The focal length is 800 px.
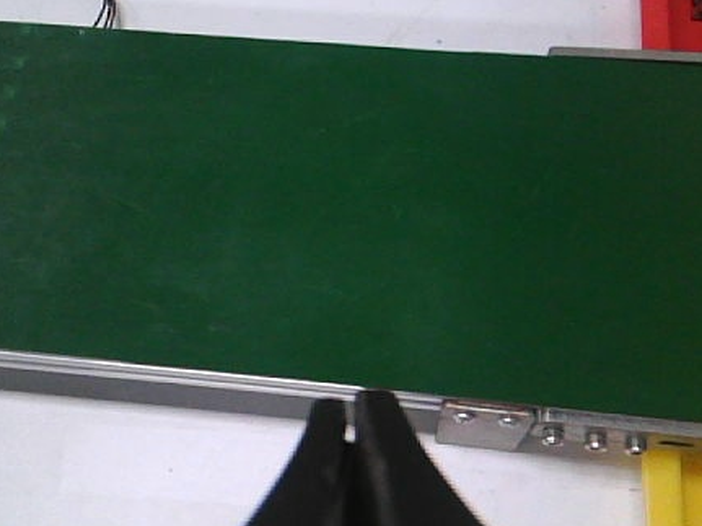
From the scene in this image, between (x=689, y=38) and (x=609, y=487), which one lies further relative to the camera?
(x=689, y=38)

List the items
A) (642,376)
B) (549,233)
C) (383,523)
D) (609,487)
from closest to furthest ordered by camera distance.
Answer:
(383,523) → (642,376) → (549,233) → (609,487)

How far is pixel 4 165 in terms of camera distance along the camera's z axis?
1.085 feet

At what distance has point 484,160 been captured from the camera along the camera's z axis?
32.1 cm

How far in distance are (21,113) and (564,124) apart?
226 millimetres

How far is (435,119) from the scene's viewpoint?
32.8 centimetres

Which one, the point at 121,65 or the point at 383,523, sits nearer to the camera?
the point at 383,523

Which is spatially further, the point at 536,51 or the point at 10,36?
the point at 536,51

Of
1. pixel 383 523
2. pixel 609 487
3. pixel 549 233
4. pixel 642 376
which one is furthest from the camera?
pixel 609 487

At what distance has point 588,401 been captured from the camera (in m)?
0.282

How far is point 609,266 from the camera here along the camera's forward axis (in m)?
0.302

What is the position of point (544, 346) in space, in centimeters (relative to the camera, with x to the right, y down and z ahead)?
(7.0, 3.0, 29.1)

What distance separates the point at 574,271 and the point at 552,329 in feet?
0.082

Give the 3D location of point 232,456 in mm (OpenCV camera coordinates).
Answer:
(-51, 83, 349)

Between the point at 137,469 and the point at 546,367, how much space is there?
0.591ft

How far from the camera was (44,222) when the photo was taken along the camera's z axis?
1.049 feet

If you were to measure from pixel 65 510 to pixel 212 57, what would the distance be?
0.202 metres

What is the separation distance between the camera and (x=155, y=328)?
0.300 metres

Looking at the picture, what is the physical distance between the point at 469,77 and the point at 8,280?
20.2cm

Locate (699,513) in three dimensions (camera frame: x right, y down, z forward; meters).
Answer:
(0.140, 0.100, 0.328)

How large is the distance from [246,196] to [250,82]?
54mm

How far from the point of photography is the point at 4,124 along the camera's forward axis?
338mm

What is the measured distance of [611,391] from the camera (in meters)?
0.283
